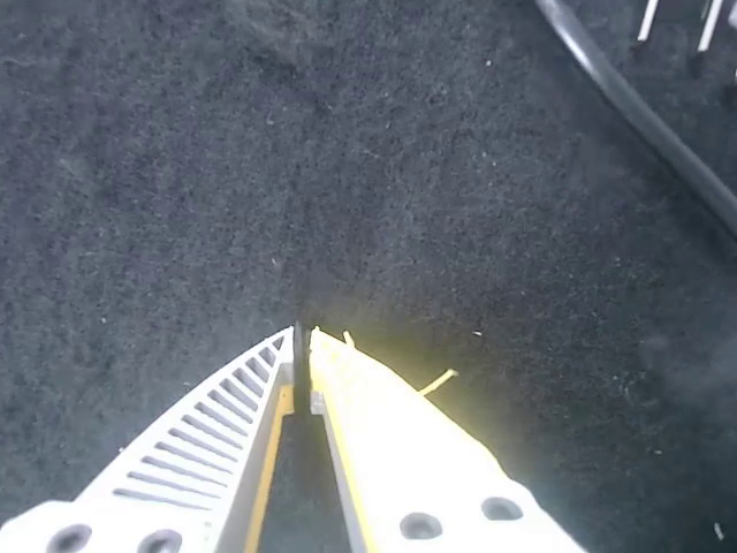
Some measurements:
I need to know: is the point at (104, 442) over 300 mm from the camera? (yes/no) No.
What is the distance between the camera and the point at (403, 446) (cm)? Roughly 8.6 cm from the viewpoint.
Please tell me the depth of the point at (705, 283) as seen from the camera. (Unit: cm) I'd say 11.7 cm.
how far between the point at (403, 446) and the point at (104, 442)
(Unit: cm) Straight line: 8.2 cm.
